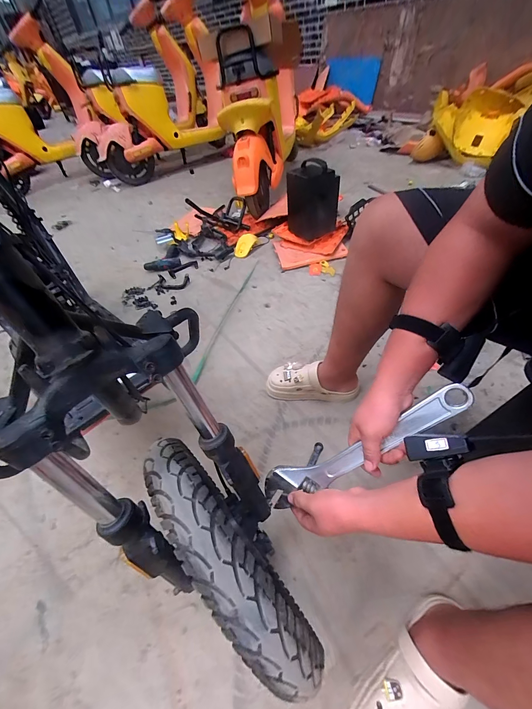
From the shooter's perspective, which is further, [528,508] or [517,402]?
[517,402]

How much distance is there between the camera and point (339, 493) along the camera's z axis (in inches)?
16.45

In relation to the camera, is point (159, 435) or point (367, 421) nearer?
point (367, 421)

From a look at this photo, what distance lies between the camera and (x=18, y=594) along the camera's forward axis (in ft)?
1.967

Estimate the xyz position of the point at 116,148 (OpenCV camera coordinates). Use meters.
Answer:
(-1.074, -1.478, 2.045)

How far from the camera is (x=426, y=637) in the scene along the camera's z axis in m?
0.426

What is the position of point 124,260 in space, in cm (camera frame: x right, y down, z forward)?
(-75.3, -49.8, 152.0)

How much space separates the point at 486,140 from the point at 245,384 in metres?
2.240

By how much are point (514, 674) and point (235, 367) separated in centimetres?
80.7

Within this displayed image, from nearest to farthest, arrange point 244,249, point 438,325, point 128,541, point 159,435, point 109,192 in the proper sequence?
point 128,541 < point 438,325 < point 159,435 < point 244,249 < point 109,192

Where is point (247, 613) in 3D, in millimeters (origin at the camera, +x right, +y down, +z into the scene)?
(-18, 251, 276)

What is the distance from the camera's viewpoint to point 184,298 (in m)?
1.267

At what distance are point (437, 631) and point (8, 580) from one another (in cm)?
83.7

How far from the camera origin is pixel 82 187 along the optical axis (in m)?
2.248

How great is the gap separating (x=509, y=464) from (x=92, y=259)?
1.799 m

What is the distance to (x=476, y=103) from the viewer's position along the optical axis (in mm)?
1804

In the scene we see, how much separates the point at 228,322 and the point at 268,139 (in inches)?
41.19

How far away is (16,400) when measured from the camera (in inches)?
12.98

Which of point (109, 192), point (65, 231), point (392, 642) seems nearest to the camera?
point (392, 642)

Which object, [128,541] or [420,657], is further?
[420,657]

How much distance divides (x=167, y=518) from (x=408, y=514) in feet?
0.921

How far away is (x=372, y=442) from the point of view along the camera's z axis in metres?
0.397

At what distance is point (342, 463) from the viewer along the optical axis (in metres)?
0.446
